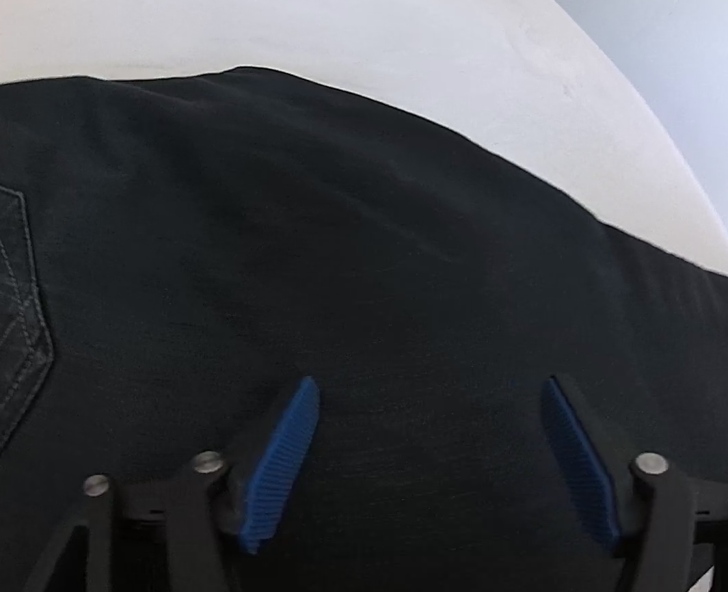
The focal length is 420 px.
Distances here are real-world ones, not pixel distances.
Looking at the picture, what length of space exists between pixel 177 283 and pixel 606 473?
0.427 feet

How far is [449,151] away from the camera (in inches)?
7.81

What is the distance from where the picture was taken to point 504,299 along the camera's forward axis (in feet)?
0.543

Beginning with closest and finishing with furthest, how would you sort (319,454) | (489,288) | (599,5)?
1. (319,454)
2. (489,288)
3. (599,5)

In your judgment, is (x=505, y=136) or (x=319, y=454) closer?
(x=319, y=454)

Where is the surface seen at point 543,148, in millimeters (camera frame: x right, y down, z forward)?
(125, -105, 270)

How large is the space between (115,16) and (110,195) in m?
0.224

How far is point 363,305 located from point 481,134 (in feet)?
0.549

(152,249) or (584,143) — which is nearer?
(152,249)

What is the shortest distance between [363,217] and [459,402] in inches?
3.05

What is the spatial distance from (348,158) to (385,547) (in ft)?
0.472

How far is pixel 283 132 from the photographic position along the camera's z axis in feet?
0.548

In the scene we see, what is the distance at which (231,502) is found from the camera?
0.218 feet

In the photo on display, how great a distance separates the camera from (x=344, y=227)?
15.8 centimetres

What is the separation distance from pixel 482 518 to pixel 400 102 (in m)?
0.231

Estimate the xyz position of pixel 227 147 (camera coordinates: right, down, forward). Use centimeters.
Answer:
(-5.6, -5.8, 15.7)

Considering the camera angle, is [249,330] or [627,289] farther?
[627,289]

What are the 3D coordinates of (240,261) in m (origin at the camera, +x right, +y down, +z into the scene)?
(-0.043, -0.011, 0.142)

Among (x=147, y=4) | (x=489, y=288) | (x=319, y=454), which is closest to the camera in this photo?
(x=319, y=454)

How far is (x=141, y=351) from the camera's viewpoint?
4.59 inches

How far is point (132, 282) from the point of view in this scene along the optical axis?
0.414 ft

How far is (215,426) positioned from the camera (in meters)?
0.111

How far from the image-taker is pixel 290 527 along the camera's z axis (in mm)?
104
